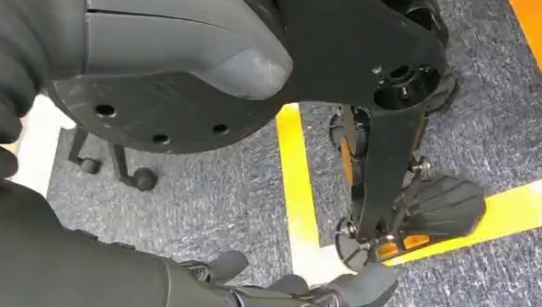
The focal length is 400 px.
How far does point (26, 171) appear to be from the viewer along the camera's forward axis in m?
1.612

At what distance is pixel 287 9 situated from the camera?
23.1cm

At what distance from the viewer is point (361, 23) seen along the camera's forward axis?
253 mm

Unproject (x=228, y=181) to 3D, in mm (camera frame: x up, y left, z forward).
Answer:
(-71, 104, 989)

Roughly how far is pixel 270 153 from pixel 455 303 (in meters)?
0.505

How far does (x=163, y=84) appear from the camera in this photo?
20.5 cm

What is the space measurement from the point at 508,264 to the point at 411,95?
0.397 meters

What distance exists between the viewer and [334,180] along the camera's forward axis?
80.7 centimetres

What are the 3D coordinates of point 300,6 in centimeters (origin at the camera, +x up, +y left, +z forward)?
(8.4, -1.7, 23.2)

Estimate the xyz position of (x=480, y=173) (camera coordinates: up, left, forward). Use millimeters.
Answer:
(-33, -348, 638)

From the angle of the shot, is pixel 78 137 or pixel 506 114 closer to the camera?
pixel 506 114

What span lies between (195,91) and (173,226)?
90.0 centimetres

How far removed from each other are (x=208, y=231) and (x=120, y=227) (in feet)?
1.221

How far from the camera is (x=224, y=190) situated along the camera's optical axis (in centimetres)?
98.6

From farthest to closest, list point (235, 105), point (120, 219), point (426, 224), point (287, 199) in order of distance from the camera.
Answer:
point (120, 219)
point (287, 199)
point (426, 224)
point (235, 105)

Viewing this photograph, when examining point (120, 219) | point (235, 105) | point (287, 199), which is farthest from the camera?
point (120, 219)

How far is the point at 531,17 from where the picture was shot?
68.1cm

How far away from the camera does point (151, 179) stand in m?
1.174

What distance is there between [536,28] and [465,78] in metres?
0.137

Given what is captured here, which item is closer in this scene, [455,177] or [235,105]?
[235,105]

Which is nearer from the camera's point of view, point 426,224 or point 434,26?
point 434,26

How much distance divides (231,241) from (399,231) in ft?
1.362

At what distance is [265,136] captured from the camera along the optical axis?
969mm
